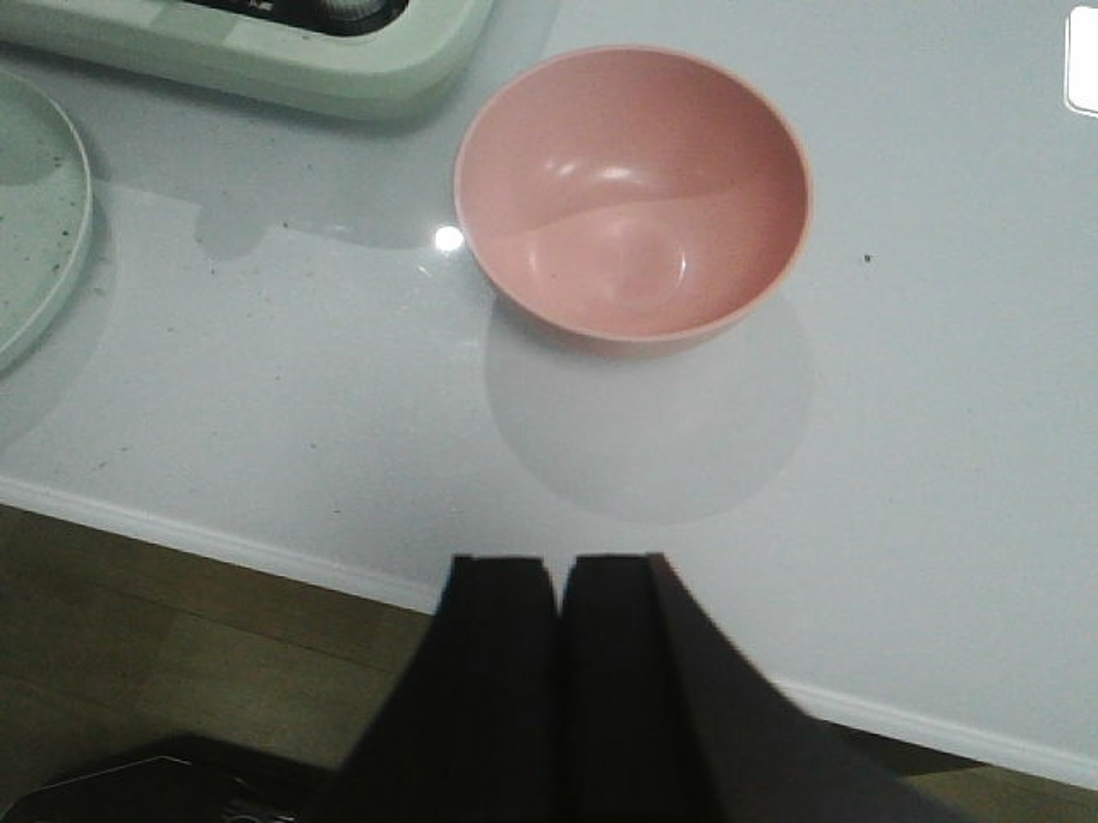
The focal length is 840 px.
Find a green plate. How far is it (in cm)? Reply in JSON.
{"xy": [43, 158], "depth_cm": 38.4}
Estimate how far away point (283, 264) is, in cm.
36.9
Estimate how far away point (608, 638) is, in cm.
9.2
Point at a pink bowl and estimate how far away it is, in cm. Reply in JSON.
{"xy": [630, 187], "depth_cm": 36.8}
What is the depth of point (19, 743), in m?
1.014
